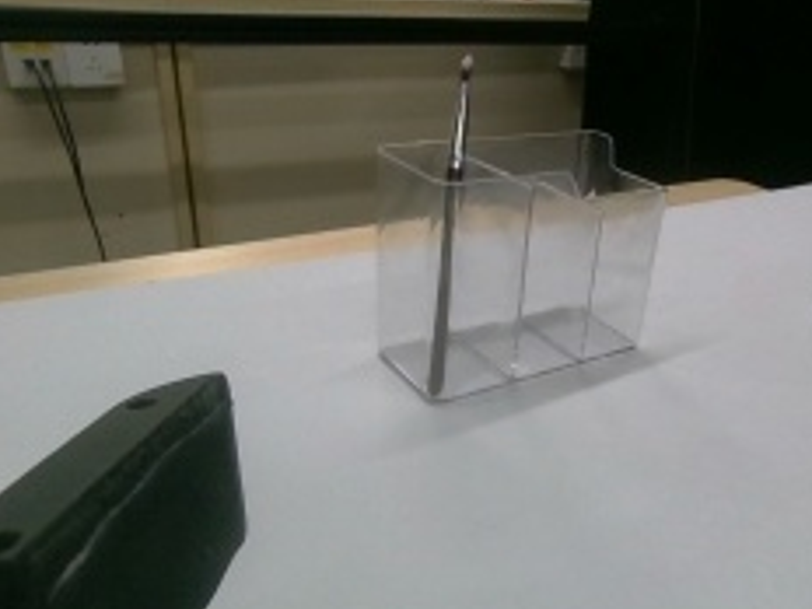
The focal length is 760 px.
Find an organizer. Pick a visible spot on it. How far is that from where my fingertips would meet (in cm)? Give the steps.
Where the fingertips would meet: at (577, 404), depth: about 11.4 cm
Organizer: at (544, 225), depth: about 32.3 cm
Ahead = object depth - fingertip depth = 32.3 - 11.4 = 20.9 cm
Right of the fingertips: about 0.4 cm
Down from the fingertips: about -6.2 cm
Total distance = sqrt(ahead^2 + right^2 + down^2) = sqrt(20.9^2 + 0.4^2 + (-6.2)^2) = 21.8 cm
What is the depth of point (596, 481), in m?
0.300
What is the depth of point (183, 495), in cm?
7.5
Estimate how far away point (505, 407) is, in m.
0.340
